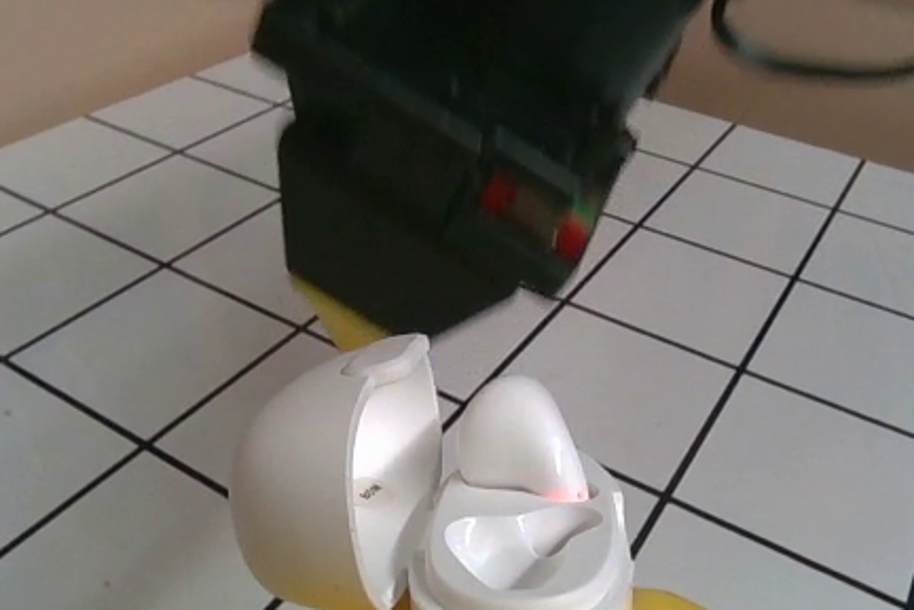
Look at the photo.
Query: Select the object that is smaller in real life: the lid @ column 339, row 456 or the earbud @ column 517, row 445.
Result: The earbud
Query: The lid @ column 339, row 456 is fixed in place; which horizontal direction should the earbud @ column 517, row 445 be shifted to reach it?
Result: Left
